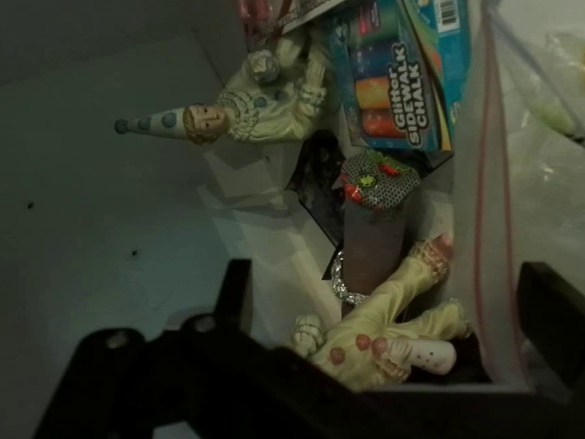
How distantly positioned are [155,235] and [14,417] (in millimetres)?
211

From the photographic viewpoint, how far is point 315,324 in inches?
12.27

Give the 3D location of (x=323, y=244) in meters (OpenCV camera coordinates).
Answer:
(0.032, 0.026, 0.511)

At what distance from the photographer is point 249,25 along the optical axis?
0.399 metres

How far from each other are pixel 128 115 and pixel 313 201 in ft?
0.780

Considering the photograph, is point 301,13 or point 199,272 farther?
point 199,272

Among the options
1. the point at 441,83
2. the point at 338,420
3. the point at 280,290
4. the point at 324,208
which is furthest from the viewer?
the point at 280,290

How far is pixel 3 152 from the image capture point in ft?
1.629

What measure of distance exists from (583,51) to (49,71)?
1.640 ft

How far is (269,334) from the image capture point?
0.529m

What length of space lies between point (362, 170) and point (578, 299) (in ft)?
0.643

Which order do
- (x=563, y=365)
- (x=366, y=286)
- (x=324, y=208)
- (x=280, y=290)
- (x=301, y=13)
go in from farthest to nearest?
(x=280, y=290) → (x=324, y=208) → (x=366, y=286) → (x=301, y=13) → (x=563, y=365)

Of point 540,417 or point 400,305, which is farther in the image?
point 400,305

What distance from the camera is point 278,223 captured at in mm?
557

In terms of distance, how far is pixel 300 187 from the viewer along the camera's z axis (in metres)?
0.475

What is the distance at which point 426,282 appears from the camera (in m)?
0.346

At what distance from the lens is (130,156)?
0.535m

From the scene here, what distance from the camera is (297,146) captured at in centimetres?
46.8

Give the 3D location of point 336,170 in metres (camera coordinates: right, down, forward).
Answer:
(0.037, -0.041, 0.414)

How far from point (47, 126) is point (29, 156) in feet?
0.125

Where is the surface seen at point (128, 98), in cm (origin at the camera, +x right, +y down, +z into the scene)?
(-18.4, -13.6, 54.8)

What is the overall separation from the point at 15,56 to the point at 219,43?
20.3 cm

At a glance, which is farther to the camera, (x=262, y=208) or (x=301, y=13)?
(x=262, y=208)
